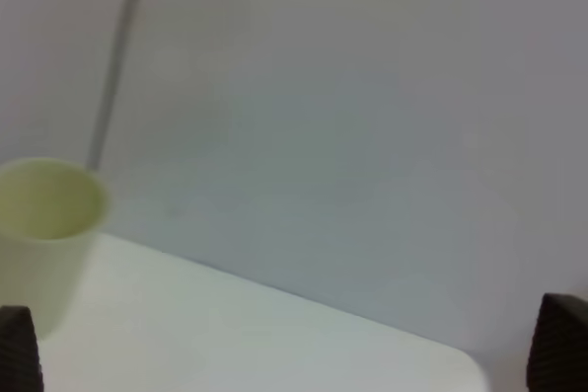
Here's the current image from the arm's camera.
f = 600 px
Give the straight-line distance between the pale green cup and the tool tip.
About 30.5 cm

